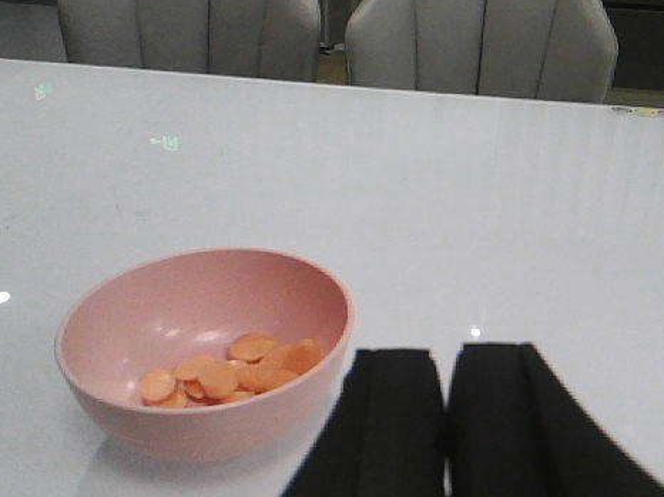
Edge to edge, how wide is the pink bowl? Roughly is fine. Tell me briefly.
I'd put it at 0.13 m.
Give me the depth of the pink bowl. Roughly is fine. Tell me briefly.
About 0.38 m.
